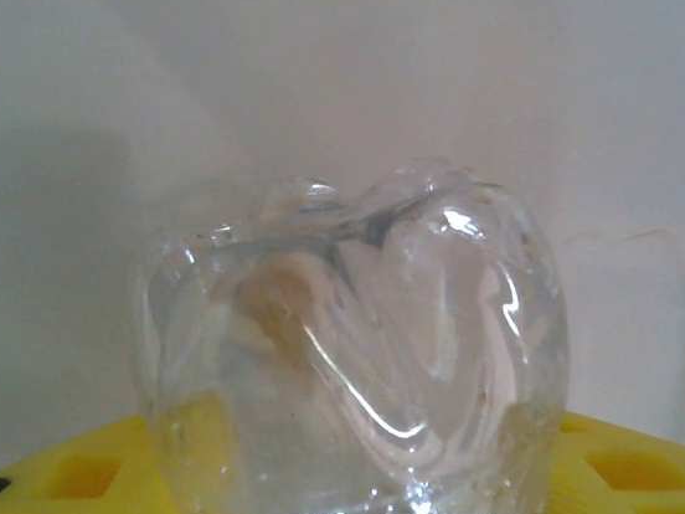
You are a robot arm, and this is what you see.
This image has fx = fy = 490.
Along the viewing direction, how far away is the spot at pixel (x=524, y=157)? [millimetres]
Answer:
I'd estimate 159 millimetres.
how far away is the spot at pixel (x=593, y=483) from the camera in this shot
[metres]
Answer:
Its depth is about 0.061 metres.
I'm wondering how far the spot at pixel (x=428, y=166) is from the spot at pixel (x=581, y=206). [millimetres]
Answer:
75 millimetres or so.
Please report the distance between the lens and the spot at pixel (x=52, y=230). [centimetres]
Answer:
Approximately 9.7 centimetres.
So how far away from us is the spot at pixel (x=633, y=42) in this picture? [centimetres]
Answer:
18.1 centimetres.
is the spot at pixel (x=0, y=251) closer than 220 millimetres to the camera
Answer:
Yes
